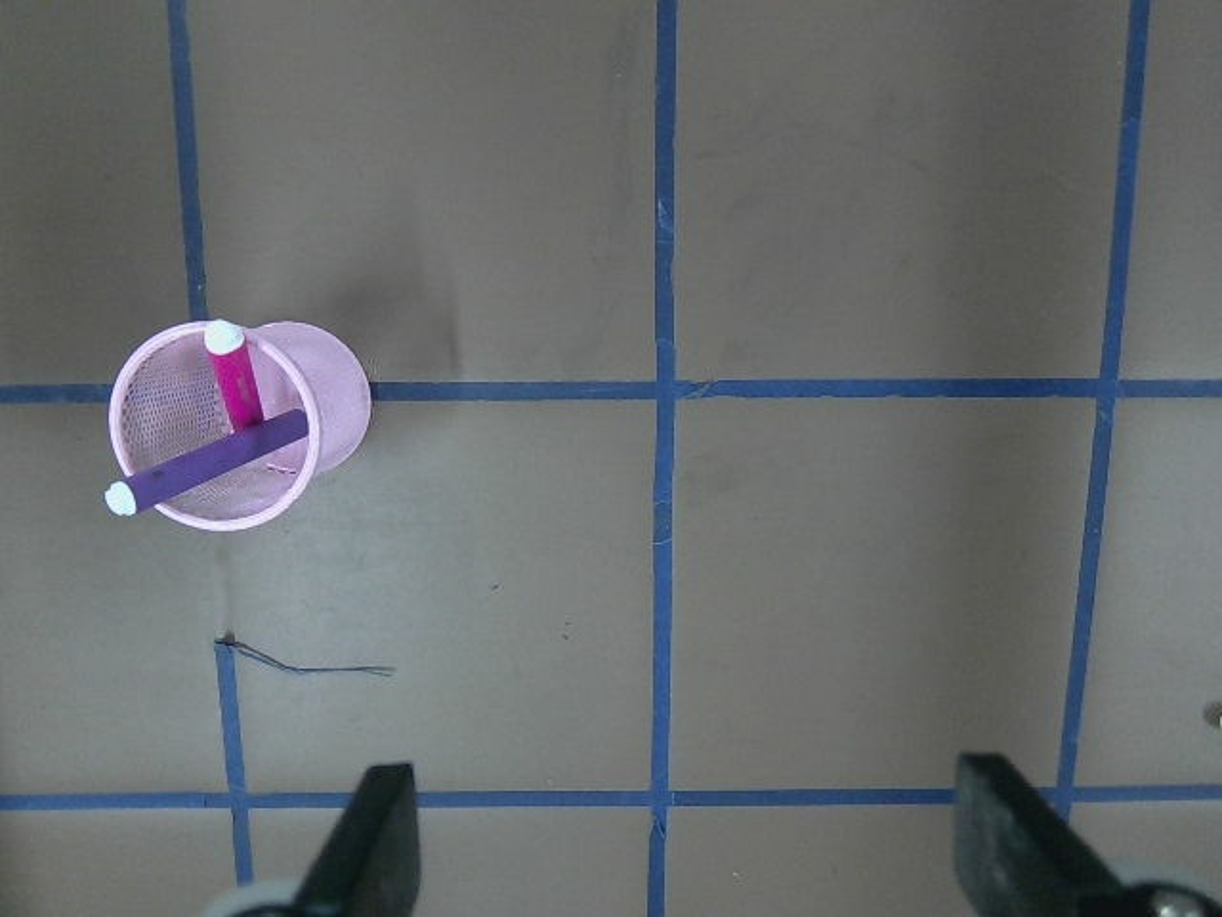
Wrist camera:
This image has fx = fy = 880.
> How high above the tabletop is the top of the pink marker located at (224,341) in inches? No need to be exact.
5 in
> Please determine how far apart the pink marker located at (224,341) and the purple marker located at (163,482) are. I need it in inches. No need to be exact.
3 in
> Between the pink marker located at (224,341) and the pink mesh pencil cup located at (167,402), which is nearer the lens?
the pink marker
